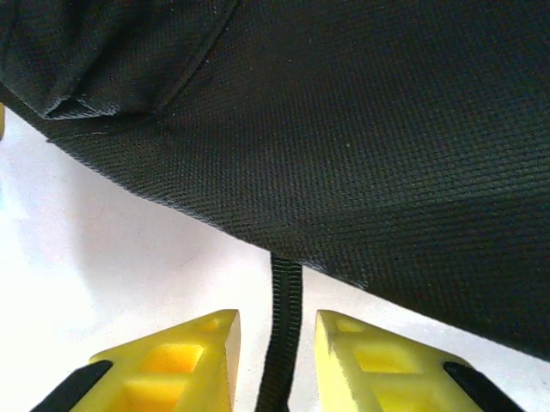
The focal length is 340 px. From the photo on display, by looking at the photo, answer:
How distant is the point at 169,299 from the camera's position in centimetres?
26.2

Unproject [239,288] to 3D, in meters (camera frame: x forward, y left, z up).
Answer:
(0.228, 0.023, -0.056)

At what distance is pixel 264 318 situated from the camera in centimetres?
22.3

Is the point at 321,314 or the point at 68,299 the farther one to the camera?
the point at 68,299

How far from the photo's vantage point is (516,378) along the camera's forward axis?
6.35 inches

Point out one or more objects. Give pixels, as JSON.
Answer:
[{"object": "narrow black strap", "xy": [285, 287]}]

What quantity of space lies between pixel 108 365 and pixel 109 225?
9.39 inches

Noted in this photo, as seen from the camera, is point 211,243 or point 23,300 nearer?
point 211,243

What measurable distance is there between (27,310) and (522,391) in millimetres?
448

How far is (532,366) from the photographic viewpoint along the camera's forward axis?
157mm

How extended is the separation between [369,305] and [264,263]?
0.221ft

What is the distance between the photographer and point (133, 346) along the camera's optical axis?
7.0cm

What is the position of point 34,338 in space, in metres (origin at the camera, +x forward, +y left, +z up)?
(0.380, 0.271, -0.151)

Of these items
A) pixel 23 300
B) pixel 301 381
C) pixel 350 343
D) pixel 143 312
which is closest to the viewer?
pixel 350 343

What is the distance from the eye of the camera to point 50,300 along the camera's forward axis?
1.139 ft

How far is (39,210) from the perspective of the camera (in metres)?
0.321

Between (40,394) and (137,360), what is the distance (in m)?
0.465

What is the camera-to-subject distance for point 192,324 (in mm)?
82
